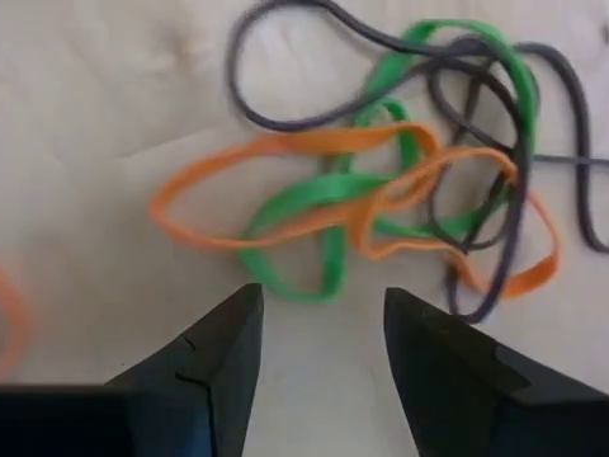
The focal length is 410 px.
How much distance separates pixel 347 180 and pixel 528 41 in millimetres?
76

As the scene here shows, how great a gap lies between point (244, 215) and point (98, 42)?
2.28 inches

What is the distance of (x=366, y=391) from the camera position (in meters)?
0.131

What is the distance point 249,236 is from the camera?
0.113 m

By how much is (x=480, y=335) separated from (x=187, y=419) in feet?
0.183

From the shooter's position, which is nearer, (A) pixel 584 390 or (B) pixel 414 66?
(A) pixel 584 390

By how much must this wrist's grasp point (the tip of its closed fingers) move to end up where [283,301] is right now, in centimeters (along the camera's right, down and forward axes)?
(-1.2, 0.3, 1.2)

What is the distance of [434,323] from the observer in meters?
0.084

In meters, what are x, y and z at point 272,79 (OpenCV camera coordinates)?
(-0.009, -0.041, 0.113)

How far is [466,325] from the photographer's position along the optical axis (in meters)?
0.083

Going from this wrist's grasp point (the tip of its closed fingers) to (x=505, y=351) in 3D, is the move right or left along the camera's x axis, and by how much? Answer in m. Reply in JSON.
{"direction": "right", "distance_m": 0.029}

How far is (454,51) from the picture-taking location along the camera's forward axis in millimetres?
121

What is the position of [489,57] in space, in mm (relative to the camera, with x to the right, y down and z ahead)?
(55, -51, 124)

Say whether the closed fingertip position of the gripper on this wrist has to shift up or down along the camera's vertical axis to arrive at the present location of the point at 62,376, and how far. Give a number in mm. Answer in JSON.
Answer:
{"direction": "down", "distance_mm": 22}

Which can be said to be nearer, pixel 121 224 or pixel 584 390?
pixel 584 390

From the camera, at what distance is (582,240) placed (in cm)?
14.0

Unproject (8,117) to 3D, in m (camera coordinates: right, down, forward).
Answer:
(-0.075, -0.028, 0.100)

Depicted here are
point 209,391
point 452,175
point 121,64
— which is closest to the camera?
point 209,391

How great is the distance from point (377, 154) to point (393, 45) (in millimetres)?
30

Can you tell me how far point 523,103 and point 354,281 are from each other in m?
0.068

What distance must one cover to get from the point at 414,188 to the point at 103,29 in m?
0.091

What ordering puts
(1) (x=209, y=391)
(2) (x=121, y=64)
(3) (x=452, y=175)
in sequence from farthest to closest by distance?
1. (3) (x=452, y=175)
2. (2) (x=121, y=64)
3. (1) (x=209, y=391)

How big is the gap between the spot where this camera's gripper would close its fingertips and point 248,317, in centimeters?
3.2

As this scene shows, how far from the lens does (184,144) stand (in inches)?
4.34

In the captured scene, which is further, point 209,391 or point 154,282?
point 154,282

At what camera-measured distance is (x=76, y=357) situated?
0.111m

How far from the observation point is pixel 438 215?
0.127m
